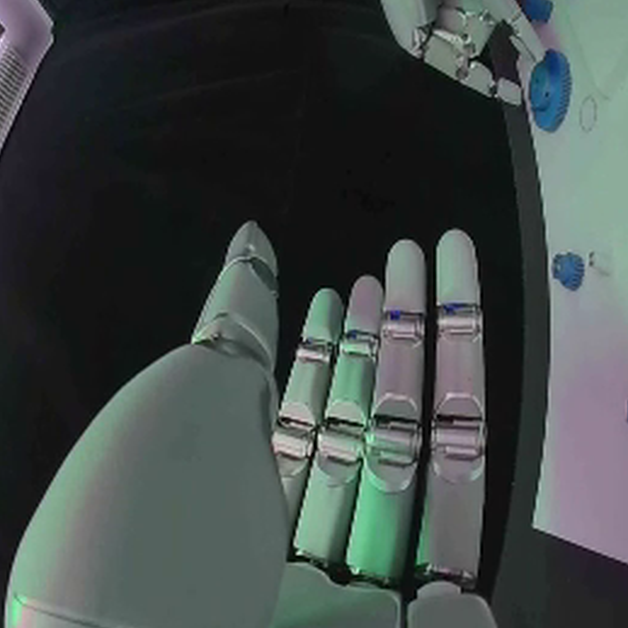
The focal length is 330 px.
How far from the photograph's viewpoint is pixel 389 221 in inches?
22.07

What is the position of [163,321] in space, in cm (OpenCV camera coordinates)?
(-26.6, 0.7, 55.2)

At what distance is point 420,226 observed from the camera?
0.553 meters

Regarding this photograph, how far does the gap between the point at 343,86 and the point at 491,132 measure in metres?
0.331

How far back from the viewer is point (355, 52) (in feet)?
2.271

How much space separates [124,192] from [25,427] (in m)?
0.487

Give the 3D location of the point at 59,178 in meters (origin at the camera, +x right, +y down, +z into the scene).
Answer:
(-0.663, -0.324, 0.698)

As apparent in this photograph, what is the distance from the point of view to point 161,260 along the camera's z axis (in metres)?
0.587

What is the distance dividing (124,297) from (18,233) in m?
0.478

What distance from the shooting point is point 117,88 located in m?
0.768

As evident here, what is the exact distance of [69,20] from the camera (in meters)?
0.968

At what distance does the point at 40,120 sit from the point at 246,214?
888 millimetres

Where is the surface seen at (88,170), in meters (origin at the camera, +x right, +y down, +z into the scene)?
(-0.549, -0.314, 0.687)

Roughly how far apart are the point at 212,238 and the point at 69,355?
358mm

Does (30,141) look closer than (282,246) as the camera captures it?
No

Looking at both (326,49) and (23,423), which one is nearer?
(23,423)

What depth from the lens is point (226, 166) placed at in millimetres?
633

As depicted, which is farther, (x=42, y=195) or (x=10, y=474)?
(x=42, y=195)

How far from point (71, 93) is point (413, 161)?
3.371ft

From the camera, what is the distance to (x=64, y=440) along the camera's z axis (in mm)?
501

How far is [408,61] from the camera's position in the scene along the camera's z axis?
2.207ft
